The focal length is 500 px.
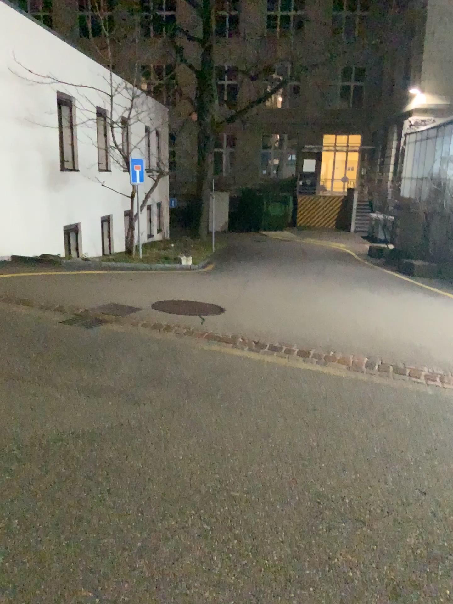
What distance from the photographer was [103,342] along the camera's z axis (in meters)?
4.99

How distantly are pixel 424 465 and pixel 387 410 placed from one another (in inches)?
29.4

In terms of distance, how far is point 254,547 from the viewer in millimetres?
2322

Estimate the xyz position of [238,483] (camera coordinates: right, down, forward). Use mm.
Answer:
(71, 1050, 2799)

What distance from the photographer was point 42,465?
2.85 meters

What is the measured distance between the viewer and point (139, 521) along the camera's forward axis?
7.97 feet

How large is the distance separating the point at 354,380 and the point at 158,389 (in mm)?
1721

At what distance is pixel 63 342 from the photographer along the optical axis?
4.90 metres

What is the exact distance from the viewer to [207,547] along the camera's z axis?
230 cm

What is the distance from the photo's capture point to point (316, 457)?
3113 millimetres

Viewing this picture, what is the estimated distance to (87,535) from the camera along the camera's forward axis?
2314 millimetres

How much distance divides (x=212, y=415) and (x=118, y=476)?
3.20 feet

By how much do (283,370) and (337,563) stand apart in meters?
2.37

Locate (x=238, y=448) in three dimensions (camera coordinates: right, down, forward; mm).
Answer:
(80, 966, 3172)

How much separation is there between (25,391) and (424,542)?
9.30 ft

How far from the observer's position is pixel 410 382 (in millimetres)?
4410

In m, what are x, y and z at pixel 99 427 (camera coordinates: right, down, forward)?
(-0.83, 0.87, 3.31)

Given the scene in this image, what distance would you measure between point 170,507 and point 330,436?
1302 mm
